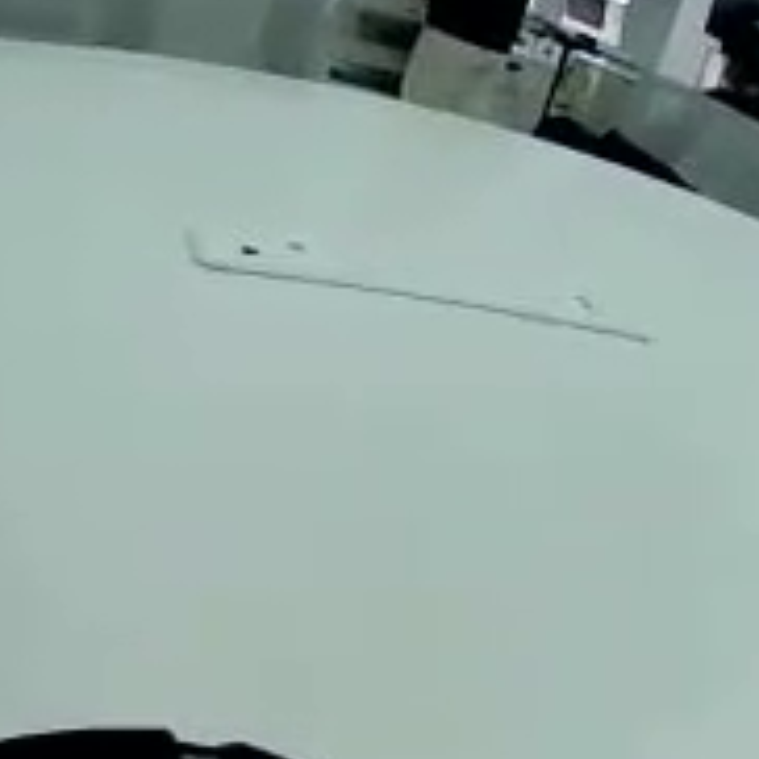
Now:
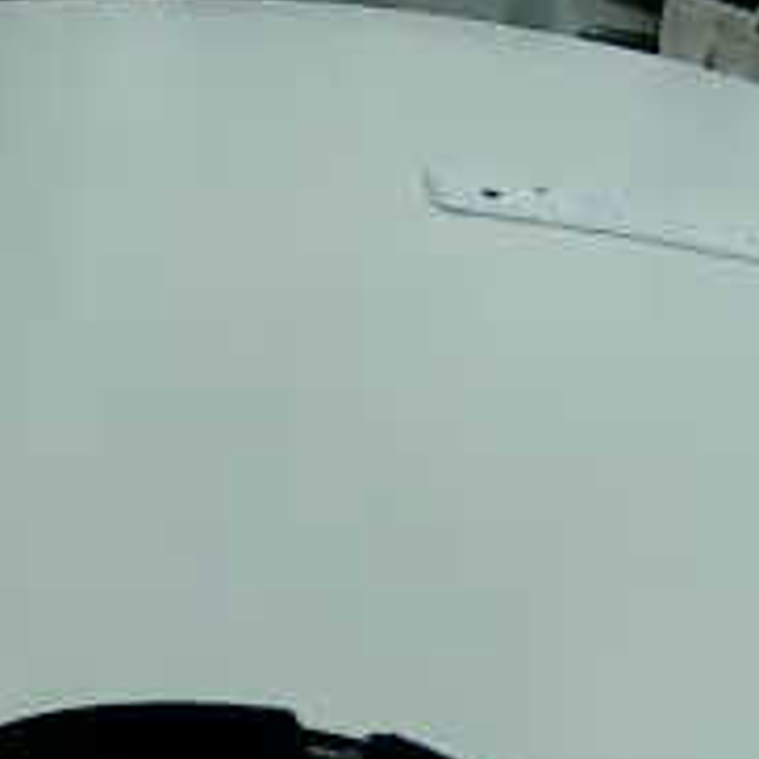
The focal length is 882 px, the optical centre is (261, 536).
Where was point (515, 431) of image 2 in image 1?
[279, 476]
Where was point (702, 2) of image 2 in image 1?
[453, 44]
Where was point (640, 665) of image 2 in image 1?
[406, 678]
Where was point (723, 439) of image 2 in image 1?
[468, 476]
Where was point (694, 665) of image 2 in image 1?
[453, 675]
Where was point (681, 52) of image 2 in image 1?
[427, 95]
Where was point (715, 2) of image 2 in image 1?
[466, 45]
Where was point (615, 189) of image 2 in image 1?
[365, 241]
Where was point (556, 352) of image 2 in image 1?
[313, 401]
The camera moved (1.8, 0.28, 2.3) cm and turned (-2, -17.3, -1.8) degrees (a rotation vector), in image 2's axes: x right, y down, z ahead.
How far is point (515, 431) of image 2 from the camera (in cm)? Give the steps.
Match in image 1: (279, 476)
Lens distortion: too large to triangulate
Depth ≈ 25.8 cm
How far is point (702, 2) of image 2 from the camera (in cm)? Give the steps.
Match in image 1: (453, 44)
Lens distortion: too large to triangulate
Depth ≈ 212.5 cm
